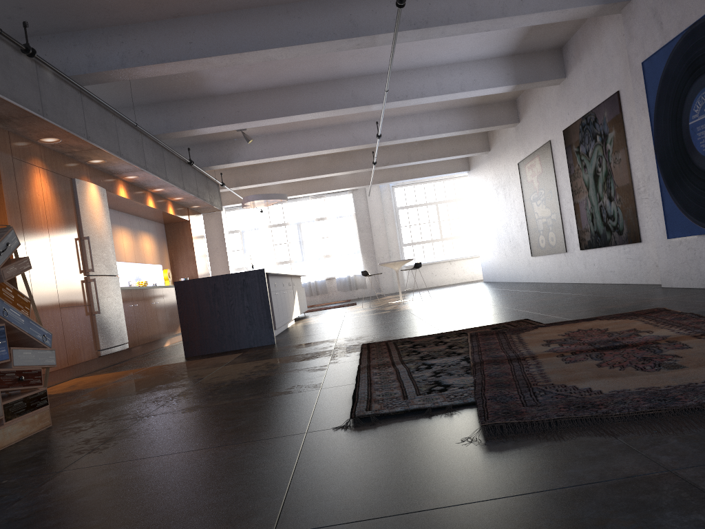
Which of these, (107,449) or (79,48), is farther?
(79,48)

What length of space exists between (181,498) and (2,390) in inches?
82.6

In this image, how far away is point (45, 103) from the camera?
6209 mm

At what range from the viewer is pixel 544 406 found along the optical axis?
2451 mm

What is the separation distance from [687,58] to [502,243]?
9864 millimetres

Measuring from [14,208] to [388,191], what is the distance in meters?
16.0

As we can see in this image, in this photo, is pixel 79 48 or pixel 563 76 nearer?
pixel 79 48

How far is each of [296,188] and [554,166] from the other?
9.32 m

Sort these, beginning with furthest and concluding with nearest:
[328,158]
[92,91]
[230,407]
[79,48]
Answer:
[328,158] > [92,91] > [79,48] > [230,407]

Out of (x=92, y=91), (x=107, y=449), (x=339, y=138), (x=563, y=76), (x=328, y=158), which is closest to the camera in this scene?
(x=107, y=449)

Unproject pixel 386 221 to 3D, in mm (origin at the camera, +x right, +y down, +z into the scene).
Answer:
(284, -1986, 21485)

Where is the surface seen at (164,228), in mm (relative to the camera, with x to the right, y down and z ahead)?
(-4582, -1061, 13078)

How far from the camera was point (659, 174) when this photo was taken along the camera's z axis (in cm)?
721

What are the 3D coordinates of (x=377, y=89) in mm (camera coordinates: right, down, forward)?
(-17, -3114, 10068)

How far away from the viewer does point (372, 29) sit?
23.5 ft

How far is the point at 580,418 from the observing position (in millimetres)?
2241

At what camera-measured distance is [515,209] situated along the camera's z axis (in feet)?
47.3

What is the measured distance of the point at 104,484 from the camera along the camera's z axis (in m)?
2.39

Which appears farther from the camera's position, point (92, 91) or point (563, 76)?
point (563, 76)

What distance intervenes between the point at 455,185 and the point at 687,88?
15.5m

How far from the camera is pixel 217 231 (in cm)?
1846

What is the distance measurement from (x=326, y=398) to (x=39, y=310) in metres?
4.41

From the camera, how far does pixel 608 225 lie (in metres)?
9.35
